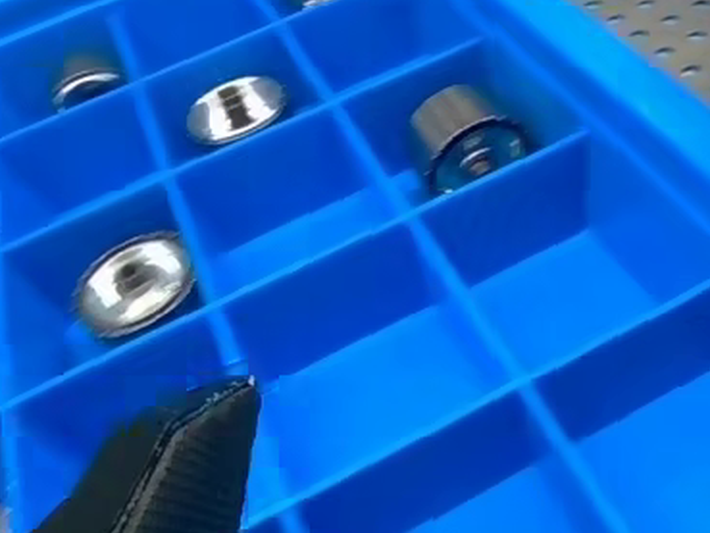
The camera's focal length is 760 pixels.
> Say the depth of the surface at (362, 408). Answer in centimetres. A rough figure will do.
around 20 cm
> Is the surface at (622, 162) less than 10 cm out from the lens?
no
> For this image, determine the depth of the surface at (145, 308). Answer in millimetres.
around 208 mm
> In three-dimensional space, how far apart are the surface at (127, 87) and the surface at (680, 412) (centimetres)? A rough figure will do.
around 19 cm
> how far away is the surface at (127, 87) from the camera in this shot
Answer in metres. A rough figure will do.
around 0.25 m
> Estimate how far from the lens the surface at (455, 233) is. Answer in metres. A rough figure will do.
around 0.20 m
